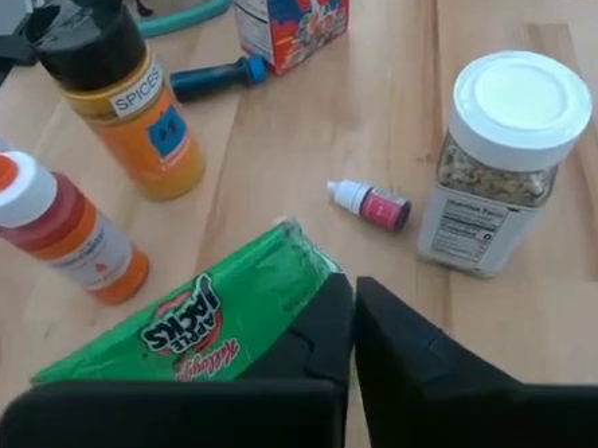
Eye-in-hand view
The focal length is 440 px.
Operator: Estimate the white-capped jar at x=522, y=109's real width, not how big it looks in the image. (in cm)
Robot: I'd say 3.9 cm.
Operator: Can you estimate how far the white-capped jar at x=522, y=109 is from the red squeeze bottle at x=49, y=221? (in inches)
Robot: 7.1 in
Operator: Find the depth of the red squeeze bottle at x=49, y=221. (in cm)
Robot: The camera is 17.3 cm from the red squeeze bottle at x=49, y=221.
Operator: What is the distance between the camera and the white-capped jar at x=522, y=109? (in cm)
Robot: Its depth is about 14.1 cm.
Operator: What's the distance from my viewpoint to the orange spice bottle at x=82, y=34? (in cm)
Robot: Depth: 17.7 cm.
